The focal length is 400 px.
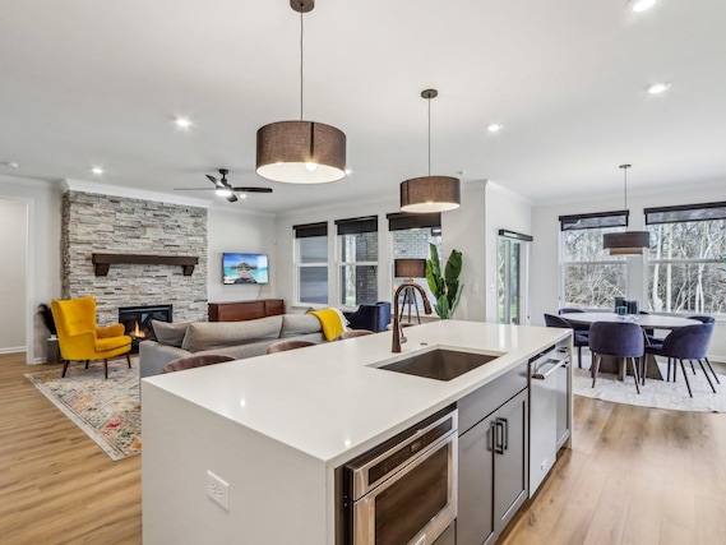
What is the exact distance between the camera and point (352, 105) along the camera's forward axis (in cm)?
319

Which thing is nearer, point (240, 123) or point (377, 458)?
point (377, 458)

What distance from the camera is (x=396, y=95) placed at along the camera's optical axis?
303cm

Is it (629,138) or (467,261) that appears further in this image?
(467,261)

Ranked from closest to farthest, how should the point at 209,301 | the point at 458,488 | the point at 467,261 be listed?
the point at 458,488 < the point at 467,261 < the point at 209,301

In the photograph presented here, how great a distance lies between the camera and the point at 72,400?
396 centimetres

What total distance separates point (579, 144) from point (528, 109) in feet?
4.22

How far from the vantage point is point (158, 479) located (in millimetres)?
1482

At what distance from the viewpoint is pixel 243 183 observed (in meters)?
5.86

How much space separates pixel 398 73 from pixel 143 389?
243 centimetres

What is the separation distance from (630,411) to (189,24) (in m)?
4.76

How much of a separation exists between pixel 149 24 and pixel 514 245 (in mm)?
6421

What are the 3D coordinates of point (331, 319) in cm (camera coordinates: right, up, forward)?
(-36, -51, 432)

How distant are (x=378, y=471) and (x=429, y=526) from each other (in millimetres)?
428

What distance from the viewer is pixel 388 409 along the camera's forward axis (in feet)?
4.24

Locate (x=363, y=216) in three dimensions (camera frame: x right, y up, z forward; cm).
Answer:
(-1, 105, 742)

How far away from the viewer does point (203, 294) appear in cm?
722

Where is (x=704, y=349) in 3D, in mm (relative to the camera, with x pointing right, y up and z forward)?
(3748, -840, 4521)

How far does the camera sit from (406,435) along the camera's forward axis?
4.04ft

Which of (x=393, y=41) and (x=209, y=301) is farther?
(x=209, y=301)

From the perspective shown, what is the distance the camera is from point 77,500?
7.42ft

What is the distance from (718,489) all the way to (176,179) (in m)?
6.35

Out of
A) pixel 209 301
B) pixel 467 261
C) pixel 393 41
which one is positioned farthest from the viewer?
pixel 209 301
